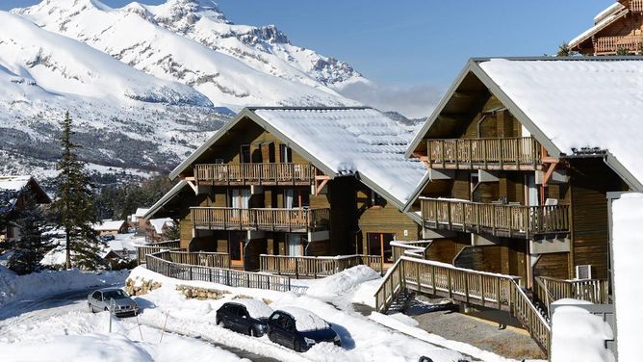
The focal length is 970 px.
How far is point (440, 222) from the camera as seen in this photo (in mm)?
37031

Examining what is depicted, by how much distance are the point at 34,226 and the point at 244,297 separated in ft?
82.0

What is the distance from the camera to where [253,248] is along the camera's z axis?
50.9m

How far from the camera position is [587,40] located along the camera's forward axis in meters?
57.0

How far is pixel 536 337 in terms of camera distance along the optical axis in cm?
2889

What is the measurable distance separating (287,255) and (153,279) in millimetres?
6950

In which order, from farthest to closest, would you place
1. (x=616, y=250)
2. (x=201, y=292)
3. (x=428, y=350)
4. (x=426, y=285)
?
1. (x=201, y=292)
2. (x=426, y=285)
3. (x=428, y=350)
4. (x=616, y=250)

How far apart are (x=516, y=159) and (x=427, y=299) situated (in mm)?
9194

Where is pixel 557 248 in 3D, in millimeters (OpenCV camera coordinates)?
(7783, 2235, 31797)

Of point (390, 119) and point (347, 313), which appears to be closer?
point (347, 313)

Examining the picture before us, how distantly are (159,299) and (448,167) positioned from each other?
55.3ft

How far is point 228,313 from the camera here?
38.2 metres

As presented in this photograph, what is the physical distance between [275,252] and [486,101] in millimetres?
17879

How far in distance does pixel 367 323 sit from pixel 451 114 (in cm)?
897

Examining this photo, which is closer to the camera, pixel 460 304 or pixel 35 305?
pixel 460 304

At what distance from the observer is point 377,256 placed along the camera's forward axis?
46.9m

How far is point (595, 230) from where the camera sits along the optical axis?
105 feet

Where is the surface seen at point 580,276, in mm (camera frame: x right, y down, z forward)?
(8557, 3159, 31844)

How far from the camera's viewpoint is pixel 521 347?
3155 cm

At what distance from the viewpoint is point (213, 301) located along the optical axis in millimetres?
44156

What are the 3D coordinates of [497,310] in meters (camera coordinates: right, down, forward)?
(6.39, 4.71, 35.12)

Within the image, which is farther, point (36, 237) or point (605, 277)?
point (36, 237)

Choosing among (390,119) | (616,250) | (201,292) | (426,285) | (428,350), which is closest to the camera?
(616,250)
